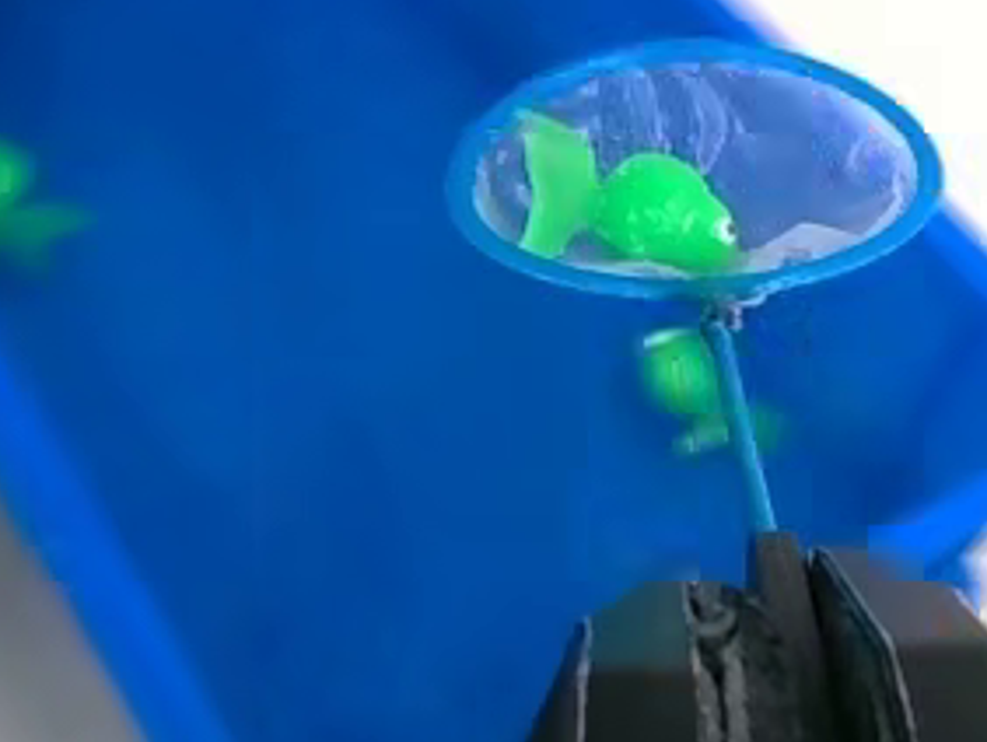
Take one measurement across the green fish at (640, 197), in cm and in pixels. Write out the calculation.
True size ~ 3.0 cm
Edges: (528, 184), (726, 208)
Apparent size = sqrt((726 - 528)**2 + (208 - 184)**2) = 199 px
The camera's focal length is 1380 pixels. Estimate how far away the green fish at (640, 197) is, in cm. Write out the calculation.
Distance from the camera = focal length * true size / apparent size = 1380 * 3.0 / 199 = 20.8 cm
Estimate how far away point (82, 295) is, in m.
0.289
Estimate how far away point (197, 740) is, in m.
0.202
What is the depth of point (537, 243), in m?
0.212
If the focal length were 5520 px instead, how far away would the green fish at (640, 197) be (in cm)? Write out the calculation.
Distance from the camera = focal length * true size / apparent size = 5520 * 3.0 / 199 = 83.2 cm
